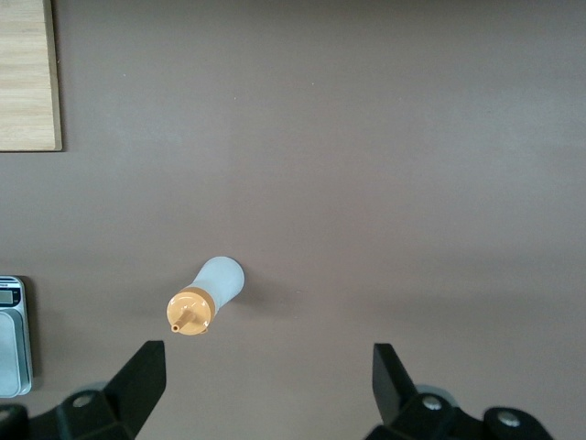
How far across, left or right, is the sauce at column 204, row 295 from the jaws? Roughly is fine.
9 centimeters to the left
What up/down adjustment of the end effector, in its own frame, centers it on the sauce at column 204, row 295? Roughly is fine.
6 centimeters down
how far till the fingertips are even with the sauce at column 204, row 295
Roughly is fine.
25 centimeters
